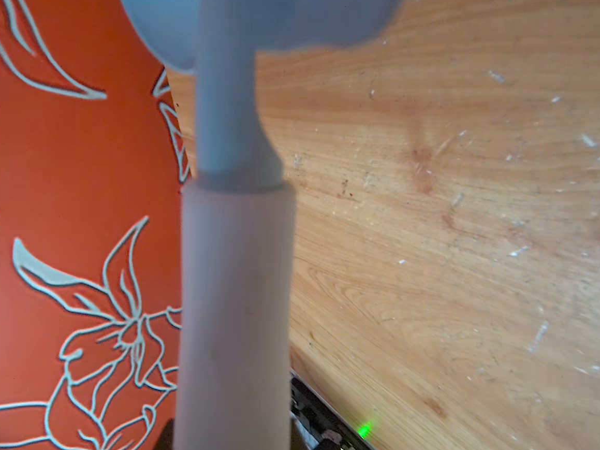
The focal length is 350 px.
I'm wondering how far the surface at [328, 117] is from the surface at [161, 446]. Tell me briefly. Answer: Close to 20.8cm.
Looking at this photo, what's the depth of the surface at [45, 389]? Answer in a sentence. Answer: It's 43.8cm away.
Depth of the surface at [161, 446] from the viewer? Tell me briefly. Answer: Close to 7.4cm.
